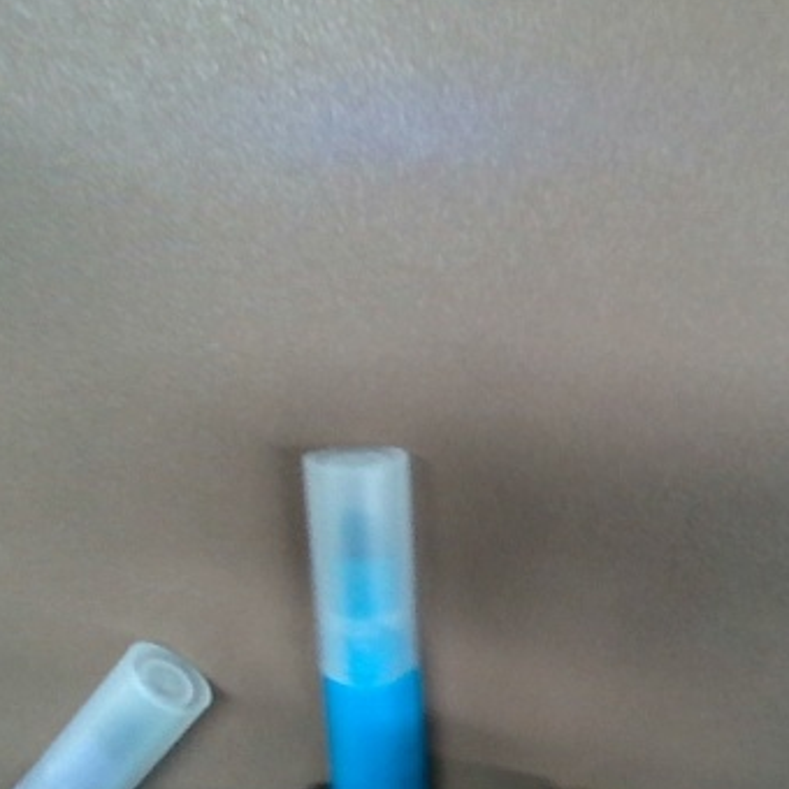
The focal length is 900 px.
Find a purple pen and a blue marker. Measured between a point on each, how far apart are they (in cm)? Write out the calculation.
Purple pen: pixel (154, 695), depth ≈ 14.4 cm
Blue marker: pixel (360, 502), depth ≈ 13.0 cm
Offset across the image ≈ 4.7 cm
Depth offset = 14.4 - 13.0 = 1.4 cm
Total distance = sqrt(offset across the image^2 + depth offset^2) = sqrt(4.7^2 + 1.4^2) = 4.9 cm
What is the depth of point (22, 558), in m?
0.14
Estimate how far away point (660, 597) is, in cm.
14.7
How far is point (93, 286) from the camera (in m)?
0.13
